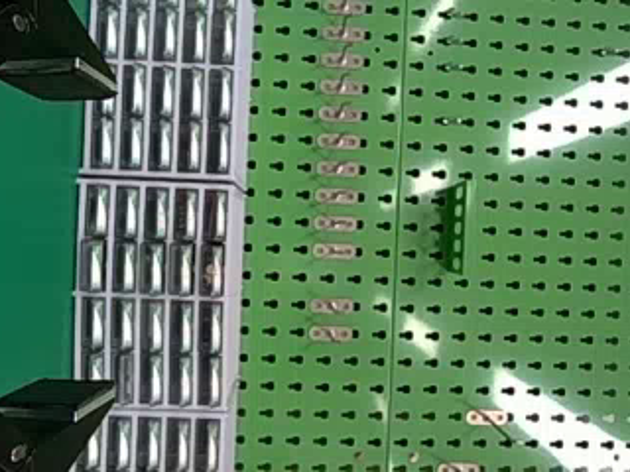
Q1. Which is the closer of the two, the surface at 315,156 or the surface at 73,213?
A1. the surface at 73,213

Q2. Say how far the surface at 73,213 is from the surface at 156,337.
A2. 8.3 in

Q3. How far is the surface at 188,299 from where the picture was taken?
A3. 23.9 in

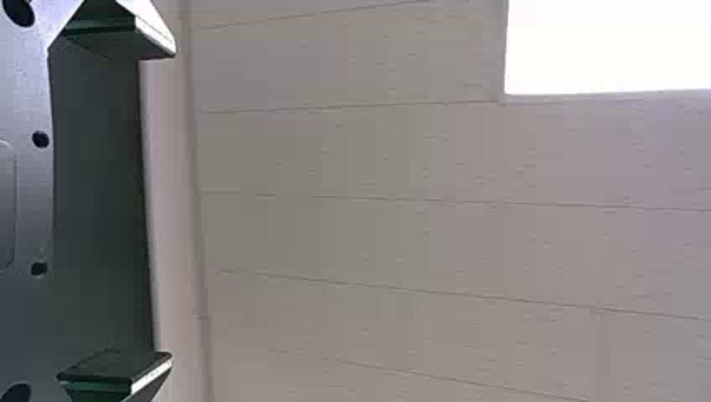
Q4. Which is the closer of the two, the surface at 57,243 or the surface at 373,220?
A4. the surface at 57,243

Q5. Say how far the surface at 245,66 is from the surface at 399,307.
A5. 38.6 in

Q6. How far is the surface at 245,66 from where the picture was taken?
A6. 49.2 in

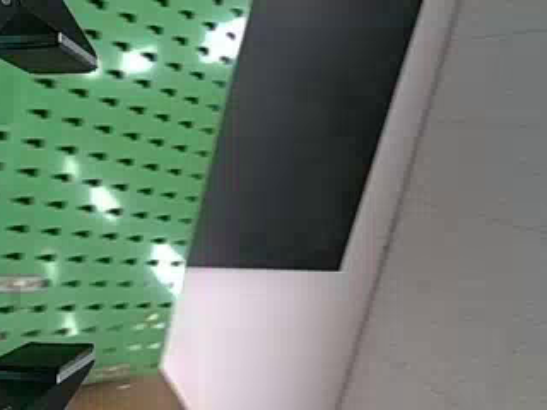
Q7. Say how far the surface at 359,393 is from the surface at 476,183.
A7. 35.5 in

Q8. How far is the surface at 532,40 from where the picture was taken?
A8. 44.4 in

